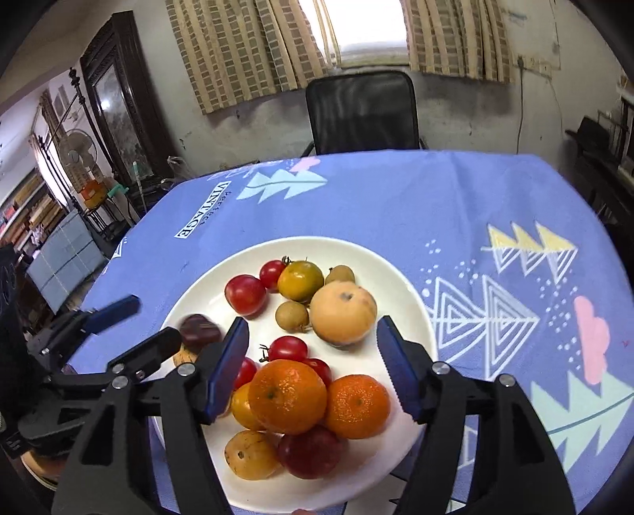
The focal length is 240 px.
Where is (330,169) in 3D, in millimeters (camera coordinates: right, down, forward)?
(29, -154, 400)

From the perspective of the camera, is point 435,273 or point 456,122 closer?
point 435,273

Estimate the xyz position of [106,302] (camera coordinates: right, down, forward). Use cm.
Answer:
(-36.3, 7.7, 30.7)

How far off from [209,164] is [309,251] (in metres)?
1.46

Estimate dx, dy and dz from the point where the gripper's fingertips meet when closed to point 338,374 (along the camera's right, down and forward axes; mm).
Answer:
(18, 56, 50)

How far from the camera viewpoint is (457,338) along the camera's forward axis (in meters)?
0.17

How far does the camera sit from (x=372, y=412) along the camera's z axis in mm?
123

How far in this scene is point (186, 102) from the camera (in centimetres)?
107.7

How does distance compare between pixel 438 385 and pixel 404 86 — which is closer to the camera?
pixel 438 385

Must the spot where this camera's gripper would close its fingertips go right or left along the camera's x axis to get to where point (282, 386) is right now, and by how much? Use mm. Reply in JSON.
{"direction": "left", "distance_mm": 18}

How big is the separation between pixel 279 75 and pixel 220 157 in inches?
27.36

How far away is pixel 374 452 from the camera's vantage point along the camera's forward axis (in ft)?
0.39

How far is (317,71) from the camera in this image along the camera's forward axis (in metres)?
0.84

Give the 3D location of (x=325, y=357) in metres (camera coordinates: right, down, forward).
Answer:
(0.010, 0.083, 0.193)

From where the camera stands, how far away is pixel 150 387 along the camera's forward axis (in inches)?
2.58

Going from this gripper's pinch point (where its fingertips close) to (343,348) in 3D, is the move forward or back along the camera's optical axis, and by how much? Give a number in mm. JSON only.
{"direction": "forward", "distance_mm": 65}

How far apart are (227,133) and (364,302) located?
1402 millimetres

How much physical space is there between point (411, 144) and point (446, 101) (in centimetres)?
37.2

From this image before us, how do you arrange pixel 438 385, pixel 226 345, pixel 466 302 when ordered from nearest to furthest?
1. pixel 438 385
2. pixel 226 345
3. pixel 466 302

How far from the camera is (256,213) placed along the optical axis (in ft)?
1.21

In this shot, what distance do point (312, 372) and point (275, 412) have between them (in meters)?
0.03

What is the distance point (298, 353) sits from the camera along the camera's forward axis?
173 mm

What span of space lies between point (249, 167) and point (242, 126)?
0.88 metres

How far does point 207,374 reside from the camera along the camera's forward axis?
7.4cm

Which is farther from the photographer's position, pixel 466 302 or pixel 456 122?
pixel 456 122

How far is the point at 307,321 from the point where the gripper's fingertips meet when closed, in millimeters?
80

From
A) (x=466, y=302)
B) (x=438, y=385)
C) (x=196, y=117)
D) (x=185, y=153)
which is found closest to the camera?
(x=438, y=385)
